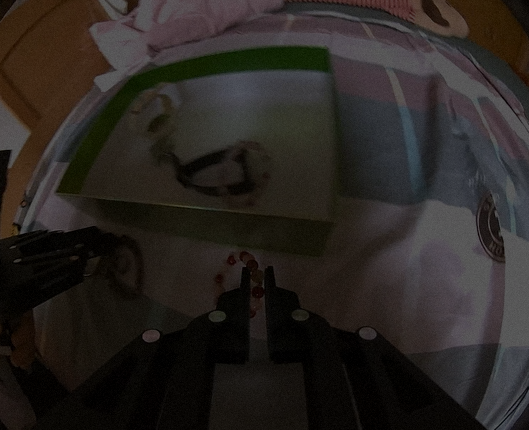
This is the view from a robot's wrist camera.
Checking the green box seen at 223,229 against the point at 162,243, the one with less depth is the green box seen at 223,229.
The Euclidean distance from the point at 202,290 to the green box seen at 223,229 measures 6.3 centimeters.
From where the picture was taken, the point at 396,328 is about 12.9 centimeters away.
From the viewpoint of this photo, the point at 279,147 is 21.2 centimeters away.
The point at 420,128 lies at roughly 20.0 centimeters from the camera.
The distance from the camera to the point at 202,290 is 16.5 centimeters.
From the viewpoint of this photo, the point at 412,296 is 13.6 centimeters away.
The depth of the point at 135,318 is 16.1 centimeters.
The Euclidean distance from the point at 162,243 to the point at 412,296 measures 22.4 centimeters.
